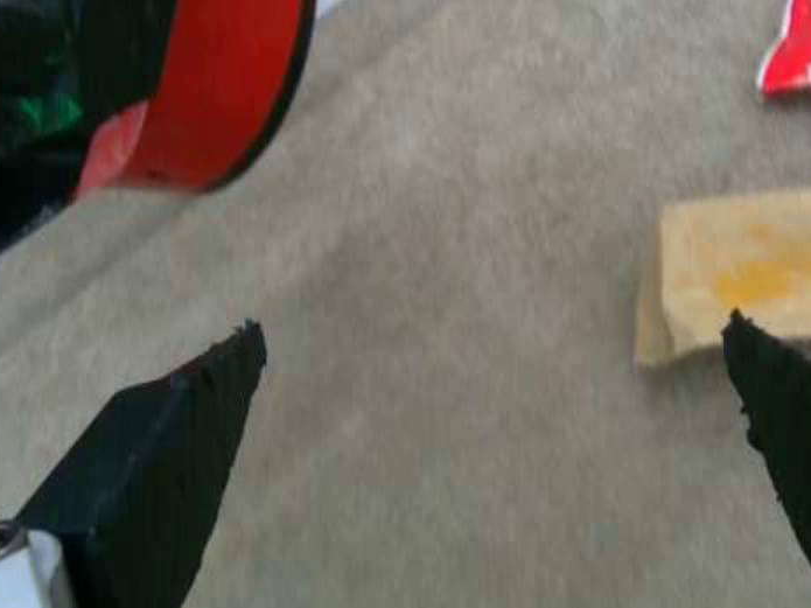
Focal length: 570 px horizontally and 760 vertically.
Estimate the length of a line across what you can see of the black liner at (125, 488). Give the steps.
Real size ≈ 2.6 cm
Edges: (60, 461), (213, 526)
Apparent size = √((213 − 60)² + (526 − 461)²) = 166 px
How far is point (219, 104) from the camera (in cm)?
25.6
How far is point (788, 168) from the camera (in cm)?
48.6
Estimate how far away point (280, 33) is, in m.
0.271
